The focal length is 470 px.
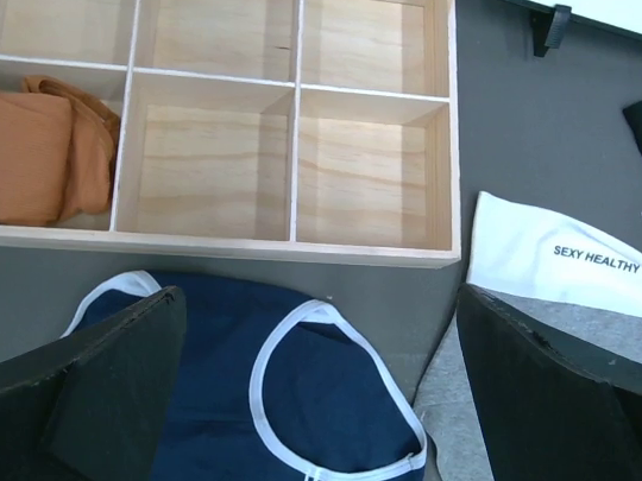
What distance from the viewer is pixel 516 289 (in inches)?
14.26

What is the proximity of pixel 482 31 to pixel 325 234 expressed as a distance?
22.8 cm

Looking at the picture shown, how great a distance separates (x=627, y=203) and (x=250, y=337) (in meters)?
0.330

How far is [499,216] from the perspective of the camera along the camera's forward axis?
0.370 meters

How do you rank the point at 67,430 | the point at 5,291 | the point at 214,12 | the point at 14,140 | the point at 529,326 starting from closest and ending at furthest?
the point at 67,430, the point at 529,326, the point at 14,140, the point at 5,291, the point at 214,12

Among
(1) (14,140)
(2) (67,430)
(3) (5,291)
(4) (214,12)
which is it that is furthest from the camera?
(4) (214,12)

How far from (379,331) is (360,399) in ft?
0.163

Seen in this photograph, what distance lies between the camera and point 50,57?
1.110 ft

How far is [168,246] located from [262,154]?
10.4cm

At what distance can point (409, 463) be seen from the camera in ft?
1.063

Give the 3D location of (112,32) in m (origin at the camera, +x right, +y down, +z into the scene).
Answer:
(-0.159, -0.159, 0.348)

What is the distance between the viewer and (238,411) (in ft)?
1.032

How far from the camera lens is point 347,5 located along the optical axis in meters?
0.380

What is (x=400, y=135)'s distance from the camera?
367 millimetres

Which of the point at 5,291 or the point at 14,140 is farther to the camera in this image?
the point at 5,291

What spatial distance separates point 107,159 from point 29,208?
5.6 cm

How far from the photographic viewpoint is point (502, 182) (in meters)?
0.377

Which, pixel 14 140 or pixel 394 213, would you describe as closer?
pixel 14 140

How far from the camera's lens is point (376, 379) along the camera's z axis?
331 millimetres

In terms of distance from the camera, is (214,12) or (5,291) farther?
(214,12)

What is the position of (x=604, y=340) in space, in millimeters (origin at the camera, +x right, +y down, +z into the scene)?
(224, 79, 366)

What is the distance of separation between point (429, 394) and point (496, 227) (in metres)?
0.140

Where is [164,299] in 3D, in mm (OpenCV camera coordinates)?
(-44, 17, 130)
